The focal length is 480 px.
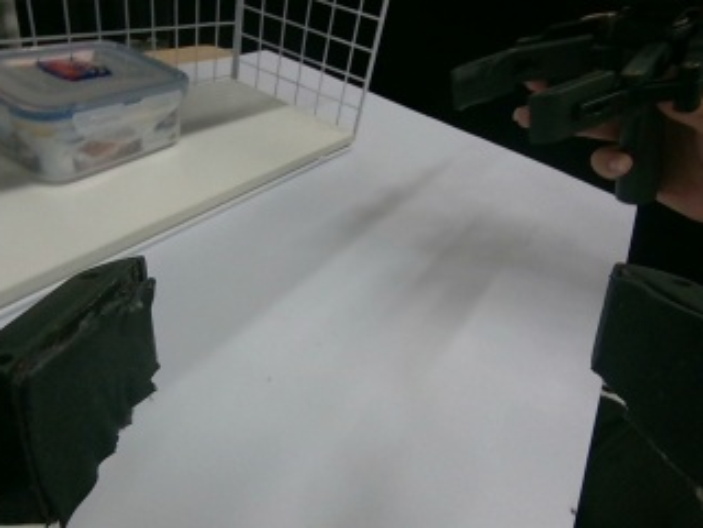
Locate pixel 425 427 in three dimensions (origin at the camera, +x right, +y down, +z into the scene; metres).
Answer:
(0.034, 0.076, 0.224)

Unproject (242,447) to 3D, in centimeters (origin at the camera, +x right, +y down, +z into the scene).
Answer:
(-4.5, 7.6, 19.4)

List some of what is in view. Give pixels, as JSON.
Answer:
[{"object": "clear plastic food box", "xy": [67, 104]}]

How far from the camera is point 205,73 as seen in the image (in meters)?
0.50

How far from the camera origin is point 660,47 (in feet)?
0.79

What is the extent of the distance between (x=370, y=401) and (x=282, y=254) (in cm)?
11.8

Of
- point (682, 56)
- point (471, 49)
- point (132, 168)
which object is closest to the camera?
point (682, 56)

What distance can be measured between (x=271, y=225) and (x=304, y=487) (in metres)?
0.18

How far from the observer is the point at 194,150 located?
1.161ft

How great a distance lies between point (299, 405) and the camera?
0.710ft

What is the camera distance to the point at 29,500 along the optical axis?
5.9 cm

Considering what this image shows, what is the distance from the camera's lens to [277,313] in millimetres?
261

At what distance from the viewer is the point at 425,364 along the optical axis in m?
0.26

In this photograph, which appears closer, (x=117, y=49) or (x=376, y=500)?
(x=376, y=500)

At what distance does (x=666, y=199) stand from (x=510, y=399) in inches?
7.02

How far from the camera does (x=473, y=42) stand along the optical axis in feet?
2.07

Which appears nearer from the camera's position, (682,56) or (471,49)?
(682,56)
